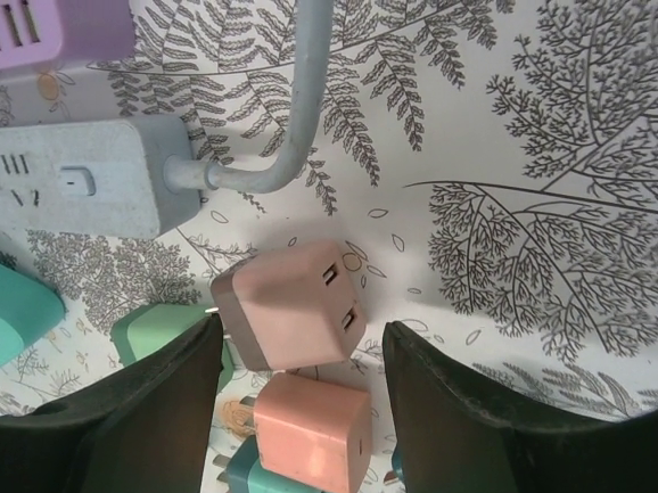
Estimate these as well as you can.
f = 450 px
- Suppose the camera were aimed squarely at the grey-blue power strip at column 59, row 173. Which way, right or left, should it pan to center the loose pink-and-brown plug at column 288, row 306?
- Right
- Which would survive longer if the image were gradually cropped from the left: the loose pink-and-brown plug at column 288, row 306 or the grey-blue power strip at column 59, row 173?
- The loose pink-and-brown plug
